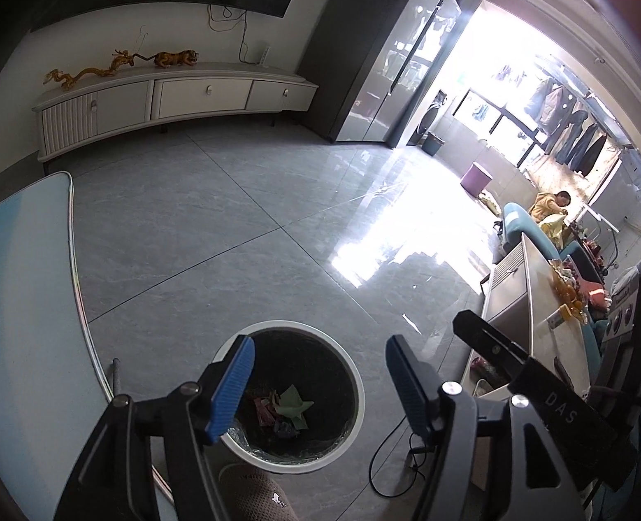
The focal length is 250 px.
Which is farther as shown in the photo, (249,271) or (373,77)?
(373,77)

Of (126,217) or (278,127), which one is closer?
(126,217)

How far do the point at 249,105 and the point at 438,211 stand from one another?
1.537 meters

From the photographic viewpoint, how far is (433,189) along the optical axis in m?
2.064

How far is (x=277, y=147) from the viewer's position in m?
1.417

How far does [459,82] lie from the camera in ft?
8.360

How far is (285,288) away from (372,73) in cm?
156.2

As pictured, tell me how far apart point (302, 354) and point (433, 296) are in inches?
32.28

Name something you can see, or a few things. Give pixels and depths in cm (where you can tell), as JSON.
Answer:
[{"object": "cable", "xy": [370, 466]}, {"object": "round white bin", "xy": [357, 384], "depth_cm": 38.1}, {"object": "glass-topped table", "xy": [31, 303]}, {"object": "person", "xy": [549, 204]}, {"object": "slipper", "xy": [258, 496]}, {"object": "low white cabinet", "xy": [525, 291], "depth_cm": 67.3}]

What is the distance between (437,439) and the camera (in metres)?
0.058

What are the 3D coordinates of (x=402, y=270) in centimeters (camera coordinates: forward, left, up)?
(108.7, -36.8, -4.1)

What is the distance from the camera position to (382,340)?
2.600ft

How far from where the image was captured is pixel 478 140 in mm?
2899

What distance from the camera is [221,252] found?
77.6cm

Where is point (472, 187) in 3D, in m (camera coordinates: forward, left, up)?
(2.675, -1.915, 0.941)

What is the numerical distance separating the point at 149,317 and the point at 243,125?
1.424 m

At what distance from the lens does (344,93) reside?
150.5 cm

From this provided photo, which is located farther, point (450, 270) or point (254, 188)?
point (450, 270)
